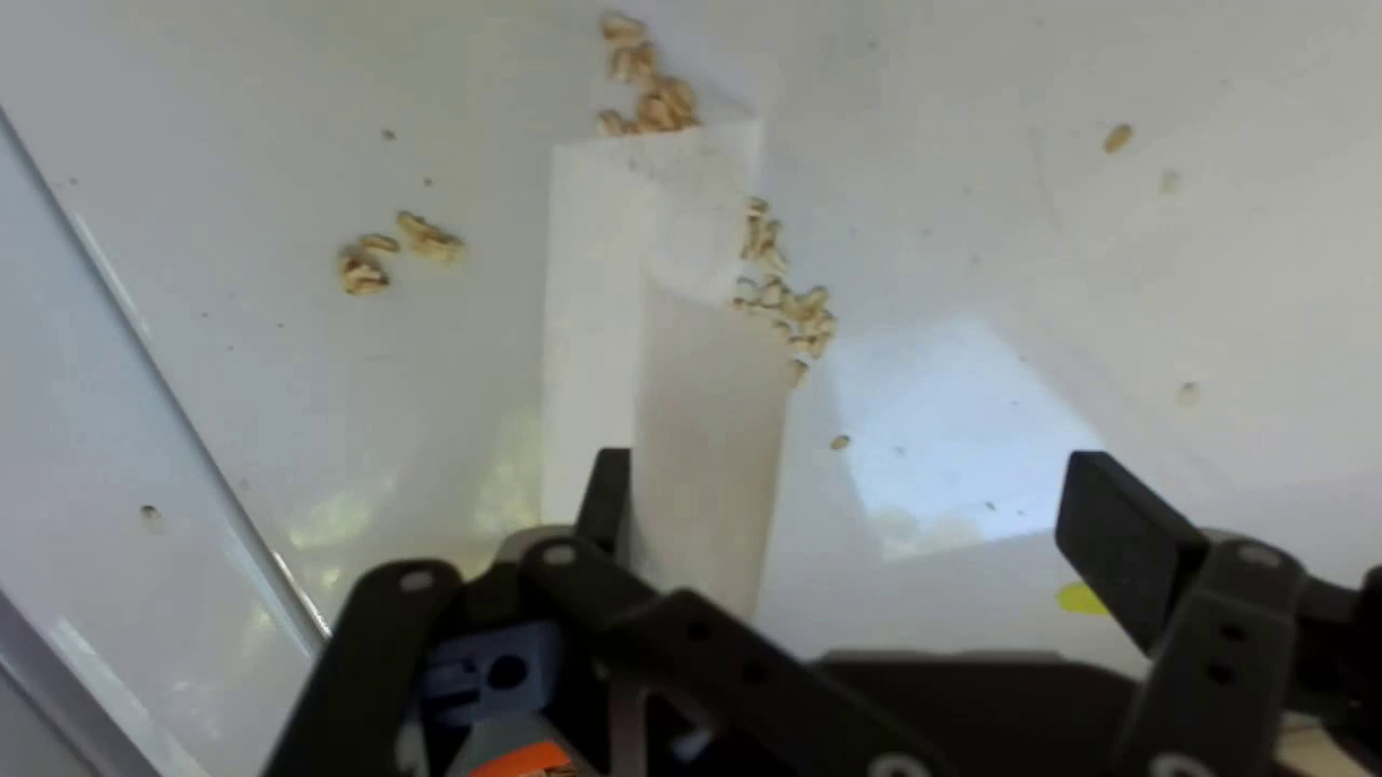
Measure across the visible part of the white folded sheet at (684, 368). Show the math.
Actual span ≈ 7.6 cm
Edge pixels: (543, 365), (798, 372)
Span in the image = √((798 − 543)² + (372 − 365)²) = 255 px
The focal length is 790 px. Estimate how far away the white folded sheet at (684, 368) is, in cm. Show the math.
Distance from the camera = focal length × actual span ÷ span in the image = 790 × 7.6 ÷ 255 = 23.5 cm
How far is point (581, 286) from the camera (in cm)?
22.2
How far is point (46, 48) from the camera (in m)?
0.186
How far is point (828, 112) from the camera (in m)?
0.202
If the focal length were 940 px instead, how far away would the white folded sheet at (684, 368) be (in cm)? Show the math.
Distance from the camera = focal length × actual span ÷ span in the image = 940 × 7.6 ÷ 255 = 28.0 cm
